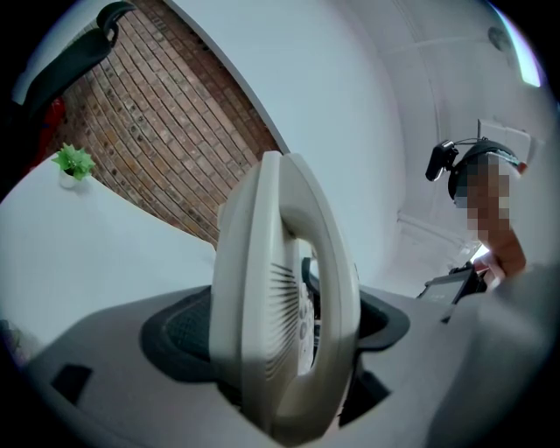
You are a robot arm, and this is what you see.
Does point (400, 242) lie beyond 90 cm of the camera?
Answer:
yes
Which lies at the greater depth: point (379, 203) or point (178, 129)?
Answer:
point (379, 203)
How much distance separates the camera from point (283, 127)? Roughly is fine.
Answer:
59 cm
